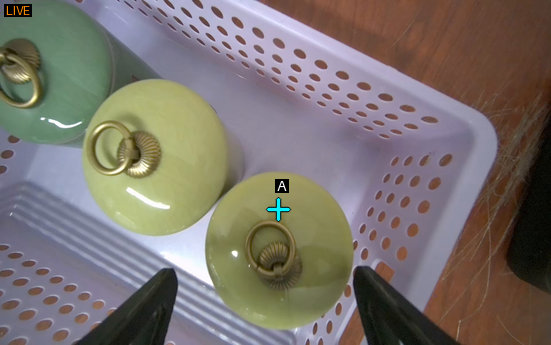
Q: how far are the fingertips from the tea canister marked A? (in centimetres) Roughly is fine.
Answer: 3 centimetres
